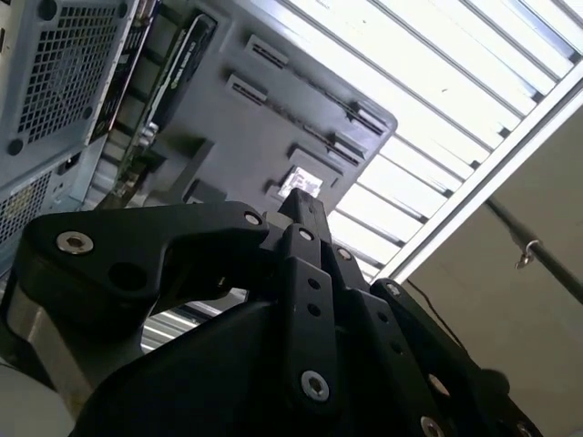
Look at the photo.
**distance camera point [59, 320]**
Around 7 cm.

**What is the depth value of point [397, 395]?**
Around 7 cm.

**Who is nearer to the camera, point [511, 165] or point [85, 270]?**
Point [85, 270].

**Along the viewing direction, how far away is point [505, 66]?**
Around 33 cm.

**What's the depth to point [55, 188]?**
Around 34 cm.

